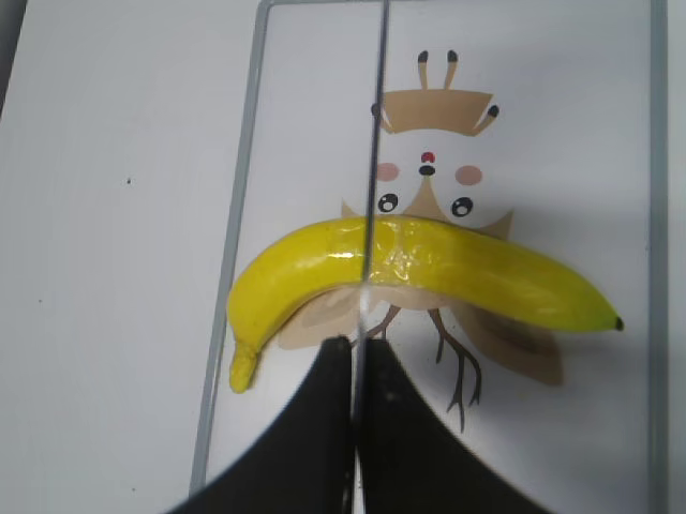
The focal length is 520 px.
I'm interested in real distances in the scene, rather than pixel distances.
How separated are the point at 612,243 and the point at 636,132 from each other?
5.4 centimetres

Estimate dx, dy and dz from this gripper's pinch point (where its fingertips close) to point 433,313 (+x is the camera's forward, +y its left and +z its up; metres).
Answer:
(0.139, -0.041, -0.003)

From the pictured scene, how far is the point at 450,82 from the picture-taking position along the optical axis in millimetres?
270

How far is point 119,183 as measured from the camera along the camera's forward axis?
1.026 feet

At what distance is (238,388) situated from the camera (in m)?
0.266

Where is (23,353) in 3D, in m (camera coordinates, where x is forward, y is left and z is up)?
(0.315, 0.192, -0.067)

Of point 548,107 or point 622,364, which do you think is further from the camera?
point 548,107

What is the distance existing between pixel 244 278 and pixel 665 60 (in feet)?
0.754

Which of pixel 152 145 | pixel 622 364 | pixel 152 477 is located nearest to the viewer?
pixel 622 364

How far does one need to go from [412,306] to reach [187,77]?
7.33 inches

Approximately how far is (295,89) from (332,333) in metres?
0.133

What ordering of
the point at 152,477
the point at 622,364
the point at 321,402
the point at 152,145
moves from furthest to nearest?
1. the point at 152,145
2. the point at 152,477
3. the point at 622,364
4. the point at 321,402

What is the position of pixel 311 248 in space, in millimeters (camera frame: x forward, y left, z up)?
(256, 17, -4)

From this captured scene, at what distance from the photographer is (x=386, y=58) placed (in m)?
0.280

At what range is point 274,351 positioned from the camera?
0.910 ft

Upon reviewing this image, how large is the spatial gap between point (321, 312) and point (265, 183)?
0.248 ft

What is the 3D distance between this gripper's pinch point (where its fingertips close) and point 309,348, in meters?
0.157

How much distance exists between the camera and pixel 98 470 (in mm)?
295

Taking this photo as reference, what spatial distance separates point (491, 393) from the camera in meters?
0.248

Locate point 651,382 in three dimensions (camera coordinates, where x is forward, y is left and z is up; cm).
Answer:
(23.4, -13.4, -6.2)

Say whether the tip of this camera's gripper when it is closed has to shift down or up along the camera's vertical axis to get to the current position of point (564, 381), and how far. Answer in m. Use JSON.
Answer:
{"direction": "down", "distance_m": 0.031}

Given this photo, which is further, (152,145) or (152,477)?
(152,145)

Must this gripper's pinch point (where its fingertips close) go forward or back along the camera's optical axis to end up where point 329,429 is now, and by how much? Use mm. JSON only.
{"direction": "back", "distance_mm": 39}

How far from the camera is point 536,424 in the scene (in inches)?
9.53

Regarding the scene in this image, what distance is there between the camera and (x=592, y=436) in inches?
9.32

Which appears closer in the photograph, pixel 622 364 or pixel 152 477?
pixel 622 364

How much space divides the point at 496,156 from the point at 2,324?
0.991ft
